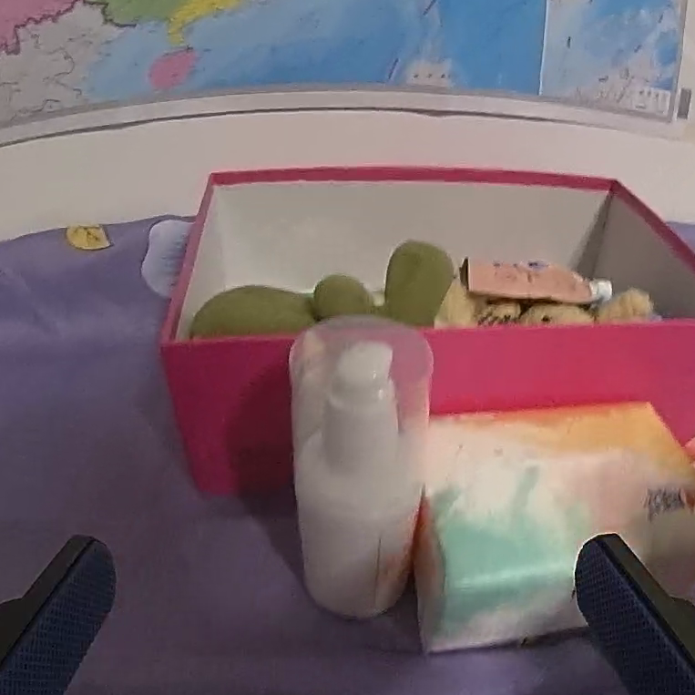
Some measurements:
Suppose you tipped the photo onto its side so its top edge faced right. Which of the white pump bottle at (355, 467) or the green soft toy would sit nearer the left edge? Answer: the white pump bottle
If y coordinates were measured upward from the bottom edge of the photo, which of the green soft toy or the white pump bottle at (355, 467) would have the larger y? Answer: the green soft toy
